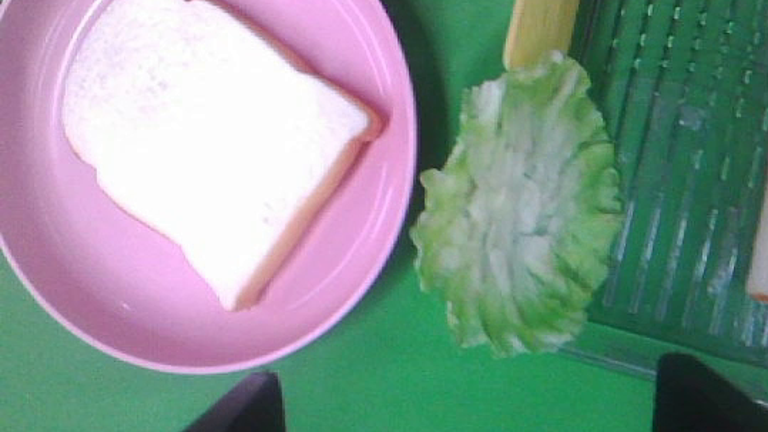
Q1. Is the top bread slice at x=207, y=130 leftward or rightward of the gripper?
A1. Left.

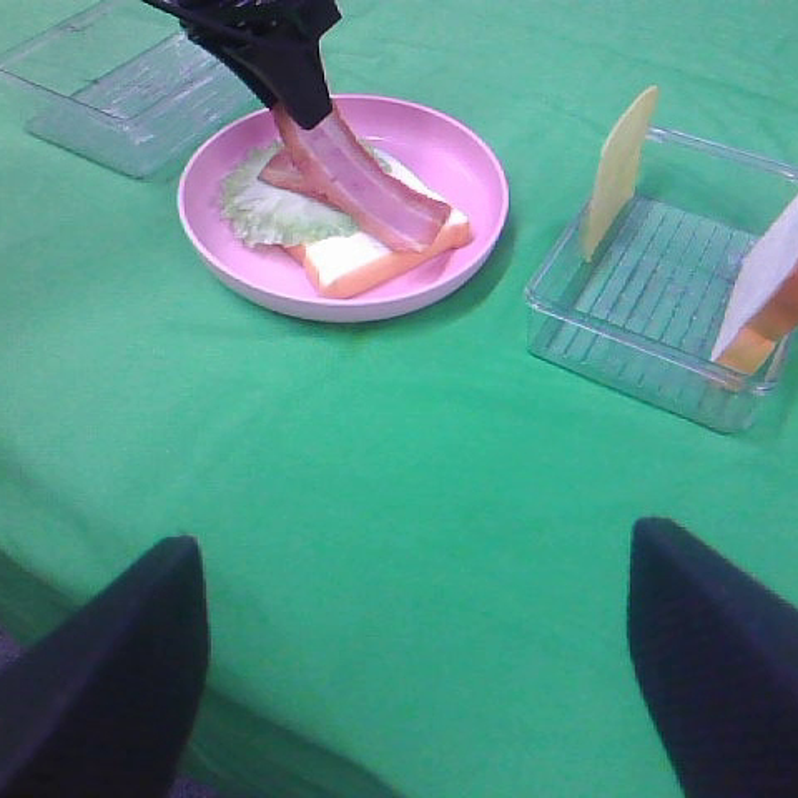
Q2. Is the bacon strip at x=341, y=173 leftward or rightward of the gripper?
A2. Left.

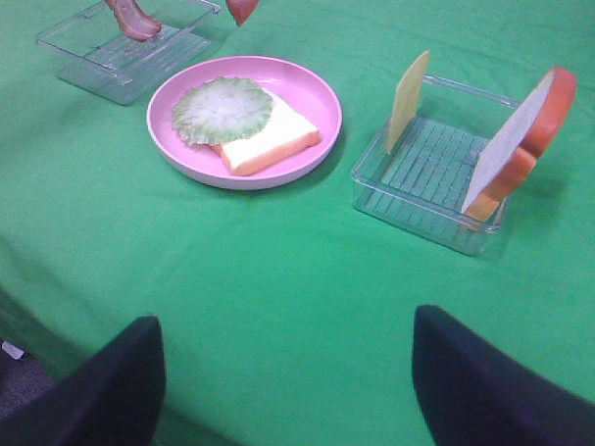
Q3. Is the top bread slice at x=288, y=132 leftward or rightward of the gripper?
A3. Right.

